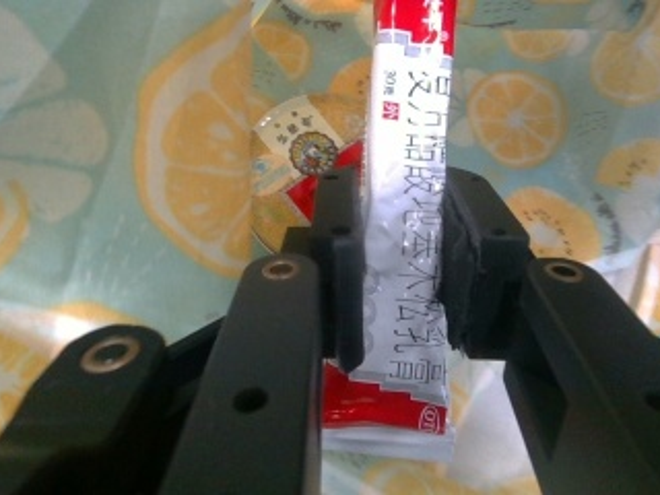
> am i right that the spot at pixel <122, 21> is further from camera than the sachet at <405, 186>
yes
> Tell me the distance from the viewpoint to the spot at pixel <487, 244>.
0.078 metres
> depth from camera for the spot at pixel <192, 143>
0.182 metres
